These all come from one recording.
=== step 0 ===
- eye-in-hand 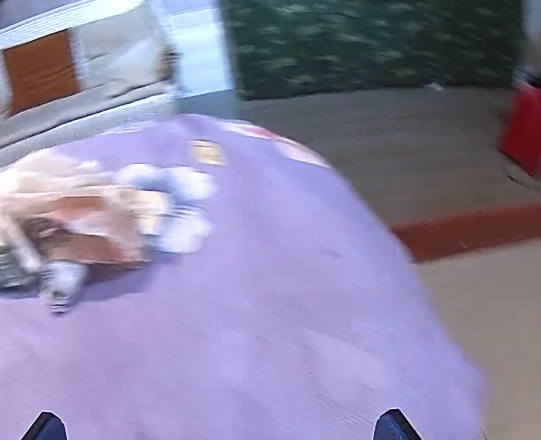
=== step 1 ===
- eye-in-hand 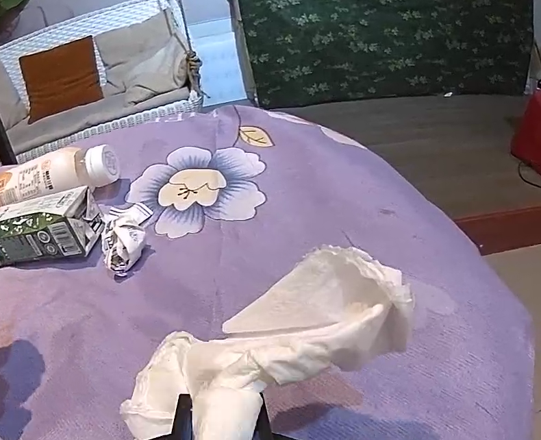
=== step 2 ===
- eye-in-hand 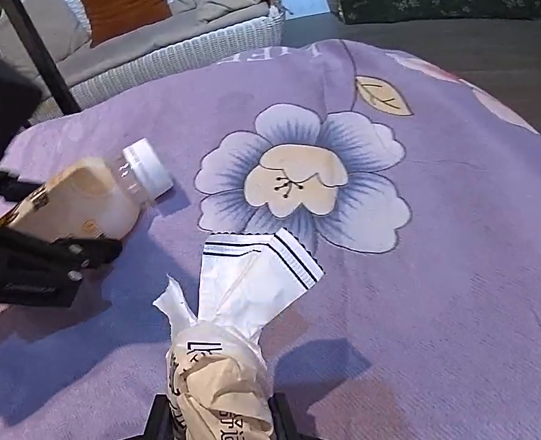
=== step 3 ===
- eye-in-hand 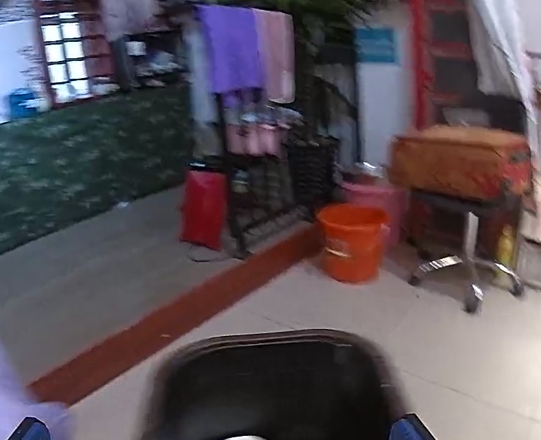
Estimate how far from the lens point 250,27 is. around 1.52 meters
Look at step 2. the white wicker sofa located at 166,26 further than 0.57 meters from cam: yes
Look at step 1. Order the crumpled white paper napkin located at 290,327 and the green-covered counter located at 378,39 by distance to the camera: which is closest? the crumpled white paper napkin
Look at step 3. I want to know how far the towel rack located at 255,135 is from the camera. around 1.68 meters
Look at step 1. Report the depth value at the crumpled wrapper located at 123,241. around 0.31 meters
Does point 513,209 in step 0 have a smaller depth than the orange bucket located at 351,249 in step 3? yes
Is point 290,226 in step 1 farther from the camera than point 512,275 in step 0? no
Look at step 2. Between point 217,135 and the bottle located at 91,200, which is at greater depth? point 217,135
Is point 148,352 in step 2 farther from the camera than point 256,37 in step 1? no
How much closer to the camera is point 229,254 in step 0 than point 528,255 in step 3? 1.27 meters
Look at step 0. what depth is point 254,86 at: around 2.28 meters
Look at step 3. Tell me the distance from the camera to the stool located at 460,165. around 1.36 meters
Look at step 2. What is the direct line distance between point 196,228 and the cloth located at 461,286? around 0.15 meters
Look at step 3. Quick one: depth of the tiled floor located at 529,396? around 1.00 meters
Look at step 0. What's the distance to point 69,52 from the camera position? around 1.66 meters
